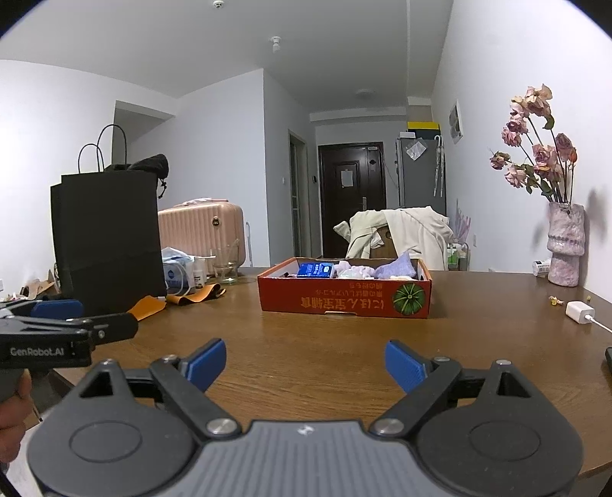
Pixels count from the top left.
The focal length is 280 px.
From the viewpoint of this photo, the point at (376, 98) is 368.8 cm away.
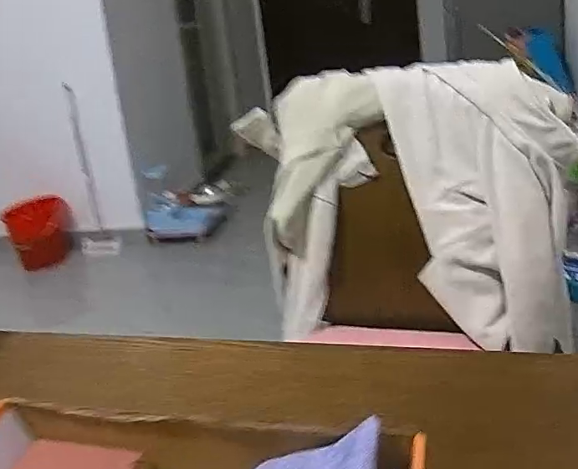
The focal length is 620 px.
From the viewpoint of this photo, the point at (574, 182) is 171.6 cm away.
